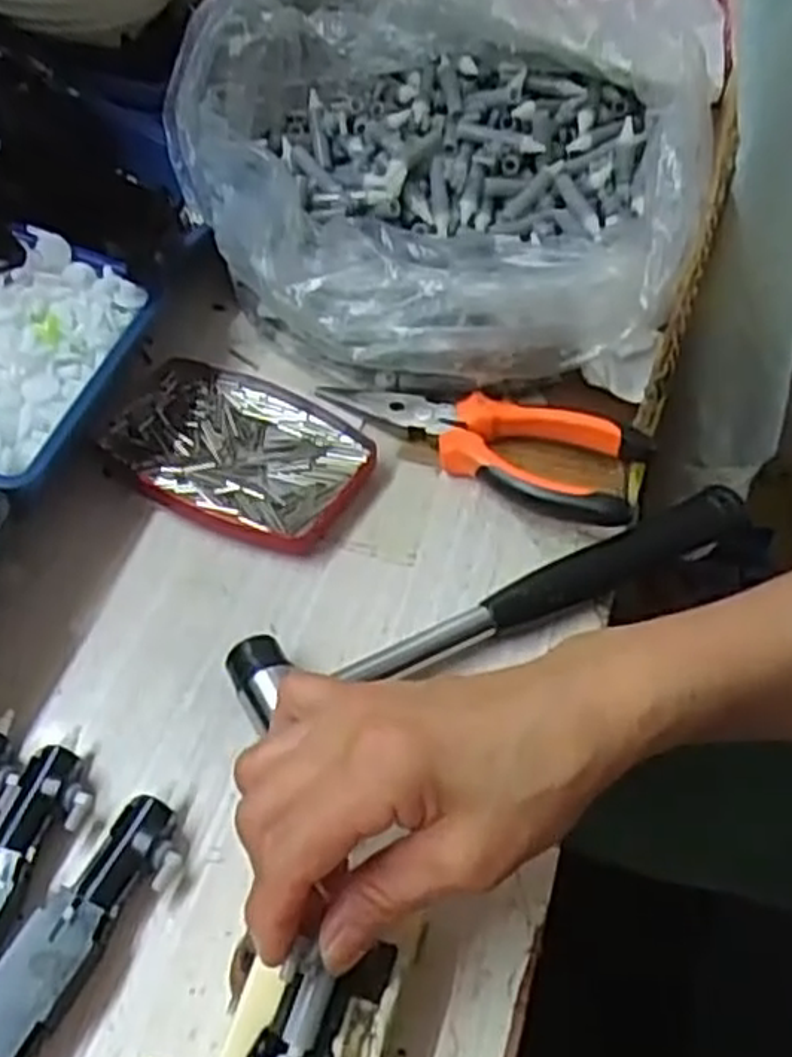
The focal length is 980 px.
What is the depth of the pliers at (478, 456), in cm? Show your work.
Edge pixels: (317, 392), (641, 484)
Real size across the line of sight ≈ 15.4 cm
Size in the image = √((641 - 317)² + (484 - 392)²) = 337 px
Depth = focal length × real size / size in the image = 980 × 15.4 / 337 = 44.8 cm
